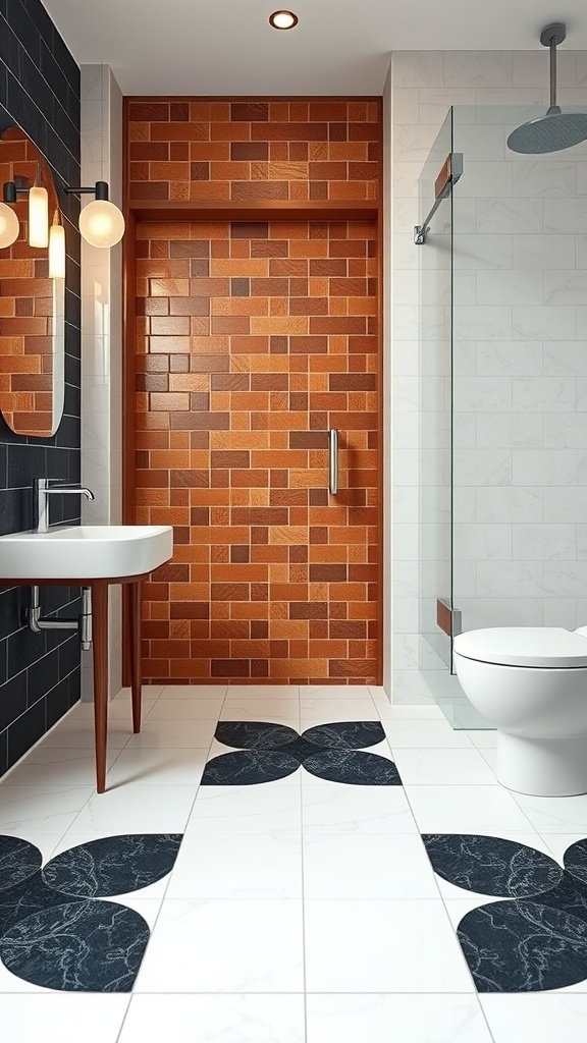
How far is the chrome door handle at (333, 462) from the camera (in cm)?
382.2
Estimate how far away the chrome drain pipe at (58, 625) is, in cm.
280.5
